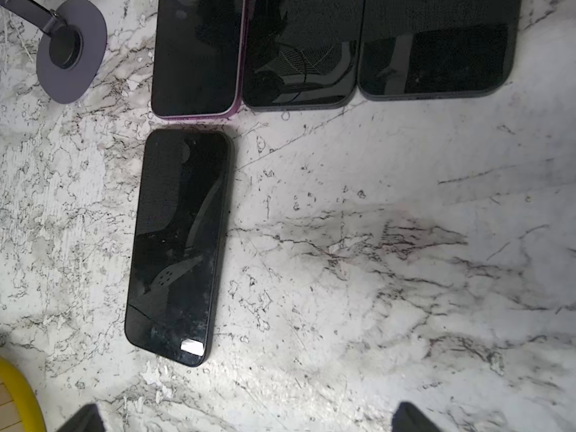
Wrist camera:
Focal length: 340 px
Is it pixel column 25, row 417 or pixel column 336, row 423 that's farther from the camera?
Pixel column 25, row 417.

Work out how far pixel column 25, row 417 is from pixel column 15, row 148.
About 22.5 centimetres.

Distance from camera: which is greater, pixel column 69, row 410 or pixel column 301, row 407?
Pixel column 69, row 410.

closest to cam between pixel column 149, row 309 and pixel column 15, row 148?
Pixel column 149, row 309.

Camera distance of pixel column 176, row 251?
About 22.3 centimetres.

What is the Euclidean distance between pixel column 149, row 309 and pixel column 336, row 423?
About 13.8 centimetres.

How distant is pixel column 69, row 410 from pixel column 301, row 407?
About 19.9 centimetres.

